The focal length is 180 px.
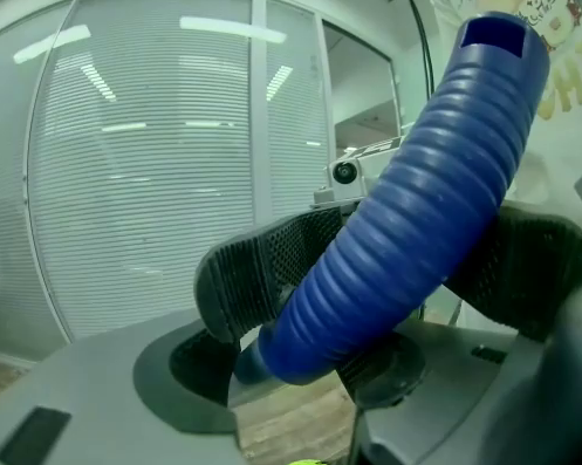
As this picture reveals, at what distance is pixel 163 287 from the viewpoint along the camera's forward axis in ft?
2.483

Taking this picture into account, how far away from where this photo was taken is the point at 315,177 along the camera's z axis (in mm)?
1038

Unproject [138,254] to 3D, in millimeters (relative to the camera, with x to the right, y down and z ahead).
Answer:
(-720, 123, 677)

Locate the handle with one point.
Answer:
(405,221)

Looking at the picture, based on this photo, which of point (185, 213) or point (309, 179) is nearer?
point (185, 213)

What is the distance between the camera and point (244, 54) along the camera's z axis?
0.678 meters

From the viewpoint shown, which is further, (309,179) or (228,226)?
(309,179)

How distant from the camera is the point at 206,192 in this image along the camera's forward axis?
2.545 feet

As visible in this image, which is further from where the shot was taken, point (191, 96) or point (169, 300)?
point (169, 300)

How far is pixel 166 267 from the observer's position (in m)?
0.751

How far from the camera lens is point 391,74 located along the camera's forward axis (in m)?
1.274

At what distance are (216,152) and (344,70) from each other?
9.835ft

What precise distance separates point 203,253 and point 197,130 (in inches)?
23.91

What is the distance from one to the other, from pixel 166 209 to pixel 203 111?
50.5 centimetres

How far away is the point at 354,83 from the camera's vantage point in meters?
2.148

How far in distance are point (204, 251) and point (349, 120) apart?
299.4cm

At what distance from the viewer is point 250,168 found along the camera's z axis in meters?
0.848

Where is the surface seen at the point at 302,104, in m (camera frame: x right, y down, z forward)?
(0.080, -0.764, 0.901)
